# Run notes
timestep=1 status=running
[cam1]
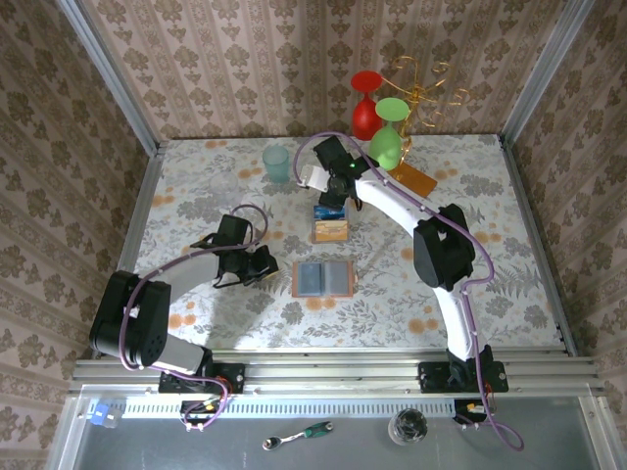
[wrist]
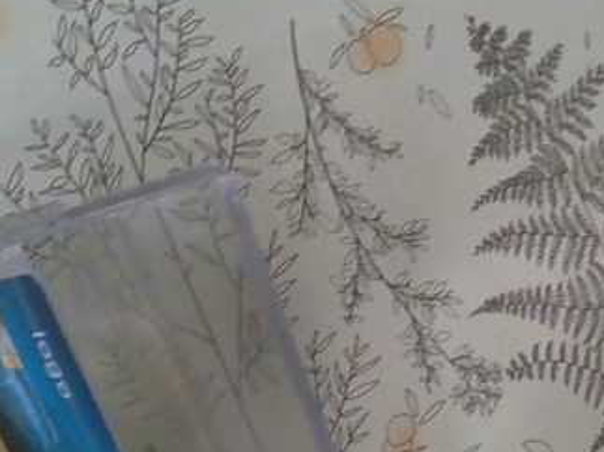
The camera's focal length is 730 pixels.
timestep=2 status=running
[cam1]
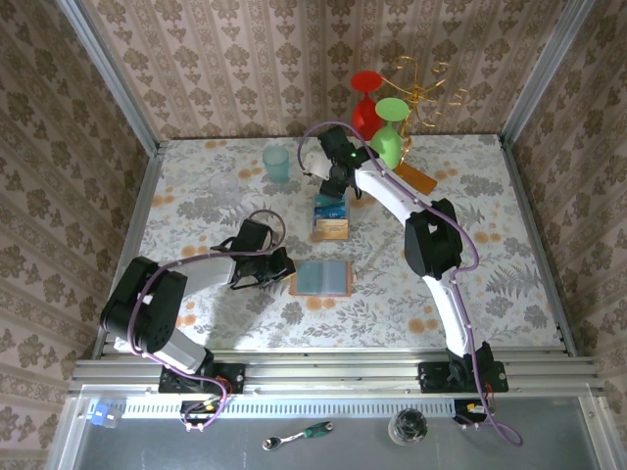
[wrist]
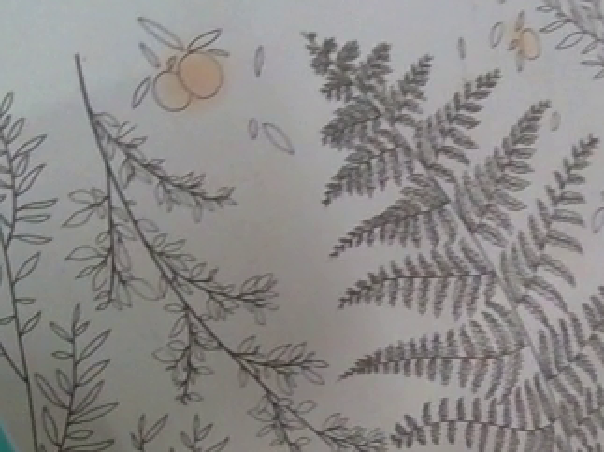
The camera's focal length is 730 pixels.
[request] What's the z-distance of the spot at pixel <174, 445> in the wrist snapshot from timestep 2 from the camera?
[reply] ~7 in.
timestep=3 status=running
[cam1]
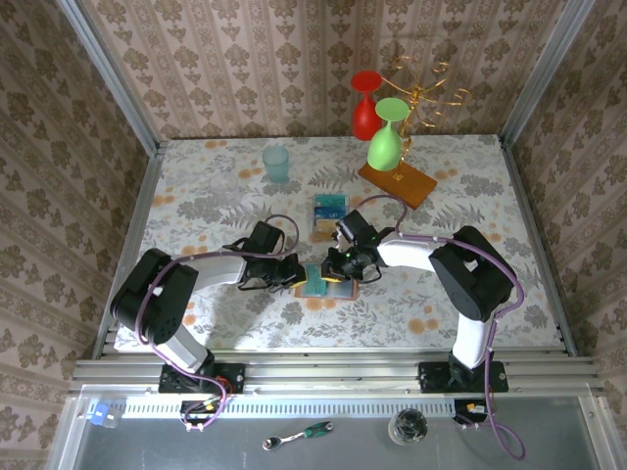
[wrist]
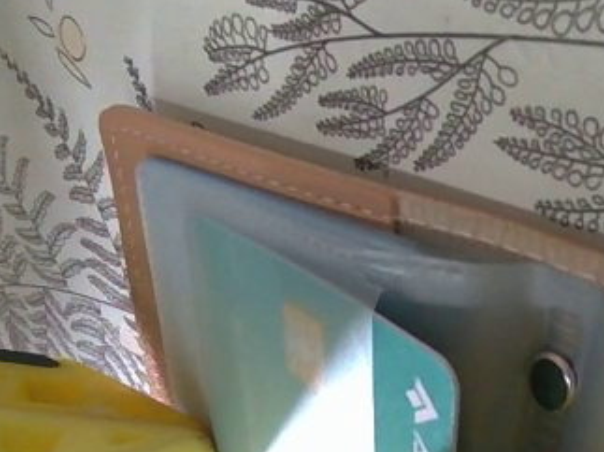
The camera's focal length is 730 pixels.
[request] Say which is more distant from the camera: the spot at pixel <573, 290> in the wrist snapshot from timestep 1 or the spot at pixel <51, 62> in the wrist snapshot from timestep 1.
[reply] The spot at pixel <573, 290> in the wrist snapshot from timestep 1.
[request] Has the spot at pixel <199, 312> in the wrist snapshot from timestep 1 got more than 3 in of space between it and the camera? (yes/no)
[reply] Yes.
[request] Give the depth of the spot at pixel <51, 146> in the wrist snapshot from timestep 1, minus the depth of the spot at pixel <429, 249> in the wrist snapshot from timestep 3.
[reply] 3 in.
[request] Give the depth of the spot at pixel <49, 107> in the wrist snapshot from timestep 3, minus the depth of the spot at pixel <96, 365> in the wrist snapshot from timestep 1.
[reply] -1 in.
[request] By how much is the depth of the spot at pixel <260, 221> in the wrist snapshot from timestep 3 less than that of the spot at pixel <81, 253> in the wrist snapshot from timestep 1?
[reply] 3 in.
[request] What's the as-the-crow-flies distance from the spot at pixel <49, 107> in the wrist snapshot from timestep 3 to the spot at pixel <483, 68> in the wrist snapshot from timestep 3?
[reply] ~4 in.
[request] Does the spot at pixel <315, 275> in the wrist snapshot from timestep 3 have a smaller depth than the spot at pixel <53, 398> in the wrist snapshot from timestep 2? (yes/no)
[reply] Yes.
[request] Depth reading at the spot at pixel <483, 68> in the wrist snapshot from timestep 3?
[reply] ~3 in.
